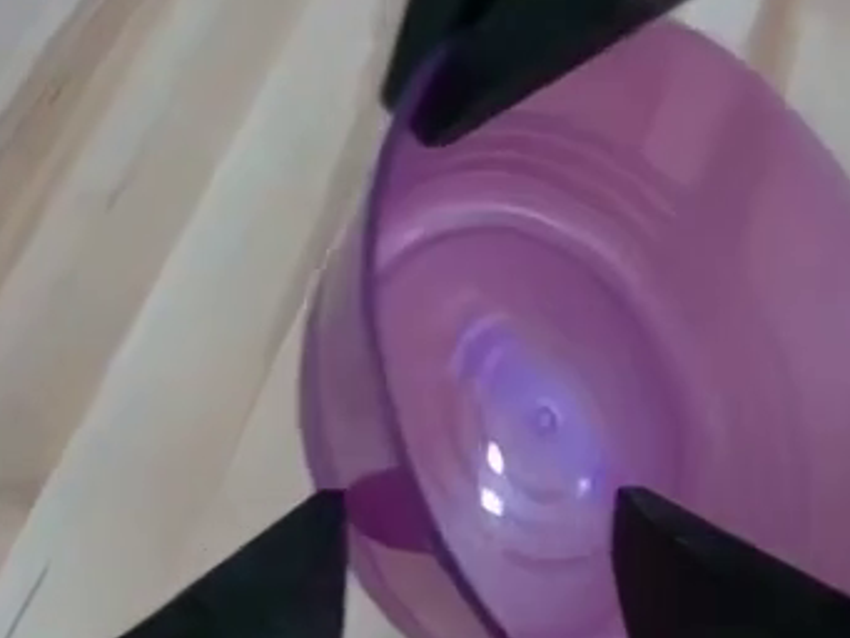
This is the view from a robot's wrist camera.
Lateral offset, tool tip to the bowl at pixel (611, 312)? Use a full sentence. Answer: Taken left-right from the claw, the bowl at pixel (611, 312) is located 1.1 inches right.
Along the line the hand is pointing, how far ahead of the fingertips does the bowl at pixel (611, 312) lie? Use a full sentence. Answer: Only counting the approach direction, the bowl at pixel (611, 312) is forward of the fingertip plane by 2.4 inches.
